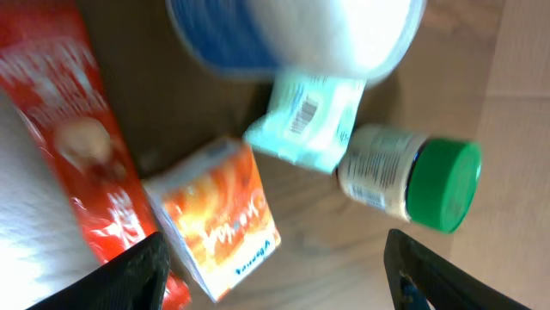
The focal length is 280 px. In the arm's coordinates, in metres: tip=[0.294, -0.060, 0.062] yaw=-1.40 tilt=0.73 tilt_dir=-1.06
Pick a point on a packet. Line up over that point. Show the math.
Packet: pixel (50, 81)
Going straight down, the gripper lands at: (207, 212)
Offset right in the picture ~ -0.051 m
Offset up in the picture ~ 0.058 m
Picture right, in the arm's axes = (cos(yaw), sin(yaw)) = (cos(-1.40), sin(-1.40)) = (0.170, -0.985)
Picture up, in the arm's axes = (-sin(yaw), cos(yaw)) = (0.985, 0.170)
Move = offset right * picture right + offset up * picture up = -0.051 * (0.170, -0.985) + 0.058 * (0.985, 0.170) = (0.048, 0.060) m
Goal = tip + move = (0.294, -0.060) + (0.048, 0.060) = (0.342, 0.000) m
Length of the move = sqrt(0.048**2 + 0.060**2) = 0.077 m
Lined up to begin with (within 0.02 m)? 0.077 >= 0.02, so no
